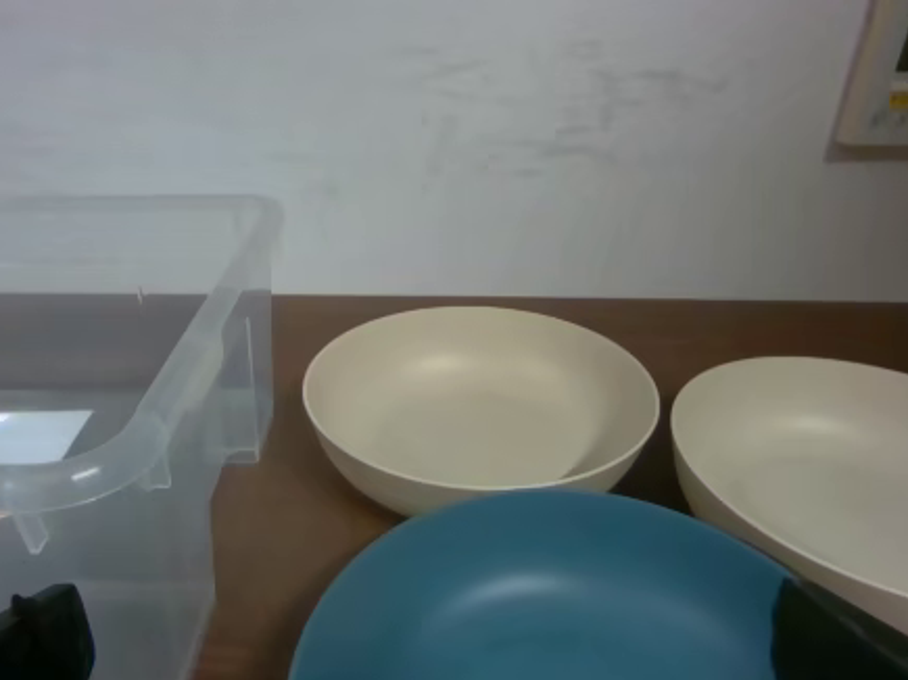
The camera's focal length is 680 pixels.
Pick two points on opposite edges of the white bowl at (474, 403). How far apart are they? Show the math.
Actual size ≈ 19.8 cm
Opposite edges: (313, 425), (653, 381)
Size in the image = sqrt((653 - 313)^2 + (425 - 381)^2) = 343 px
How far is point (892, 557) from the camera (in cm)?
33.2
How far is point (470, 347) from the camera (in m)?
0.486
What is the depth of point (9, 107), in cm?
55.4
